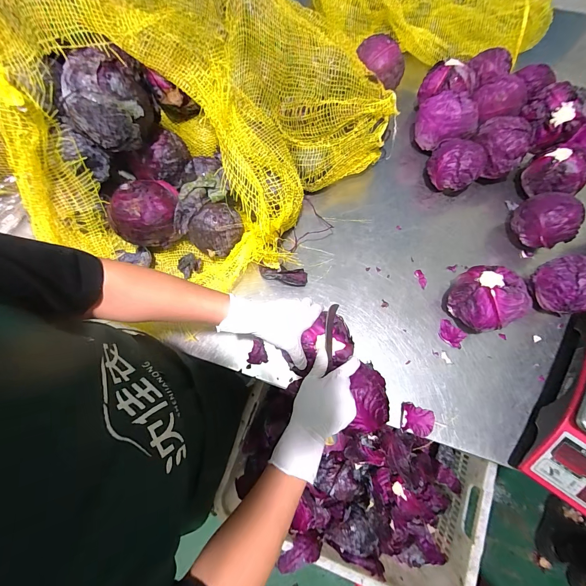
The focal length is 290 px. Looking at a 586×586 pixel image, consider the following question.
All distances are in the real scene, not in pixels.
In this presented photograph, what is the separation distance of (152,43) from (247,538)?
73.8 centimetres

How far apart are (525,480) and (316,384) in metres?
1.18

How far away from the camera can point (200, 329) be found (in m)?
0.55

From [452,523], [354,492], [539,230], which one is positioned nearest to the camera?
[539,230]

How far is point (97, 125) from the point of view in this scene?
1.511 ft

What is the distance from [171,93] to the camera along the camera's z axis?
53.8 cm

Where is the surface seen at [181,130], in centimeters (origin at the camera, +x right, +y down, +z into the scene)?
(-23.4, -34.1, 61.1)

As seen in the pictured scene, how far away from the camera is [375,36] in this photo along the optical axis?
26.32 inches

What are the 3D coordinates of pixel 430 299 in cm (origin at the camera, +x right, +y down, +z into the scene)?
(27.3, 1.2, 57.6)

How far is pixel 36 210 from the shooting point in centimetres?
49.0

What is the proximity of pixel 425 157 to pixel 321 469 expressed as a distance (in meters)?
0.77

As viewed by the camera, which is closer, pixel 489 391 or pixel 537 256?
pixel 489 391

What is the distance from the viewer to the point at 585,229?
2.080 feet

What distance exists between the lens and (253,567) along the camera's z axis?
29.2 cm

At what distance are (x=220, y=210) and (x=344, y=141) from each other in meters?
0.29

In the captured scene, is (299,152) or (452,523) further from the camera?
(452,523)

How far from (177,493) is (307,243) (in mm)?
475

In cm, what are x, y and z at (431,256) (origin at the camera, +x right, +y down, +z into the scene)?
(29.0, -7.7, 60.7)

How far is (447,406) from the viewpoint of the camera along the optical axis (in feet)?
1.65

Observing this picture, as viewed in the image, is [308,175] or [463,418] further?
[308,175]

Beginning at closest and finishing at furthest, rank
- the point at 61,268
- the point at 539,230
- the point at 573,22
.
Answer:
the point at 61,268
the point at 539,230
the point at 573,22

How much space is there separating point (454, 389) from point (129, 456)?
502 mm

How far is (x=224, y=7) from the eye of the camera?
61.5cm
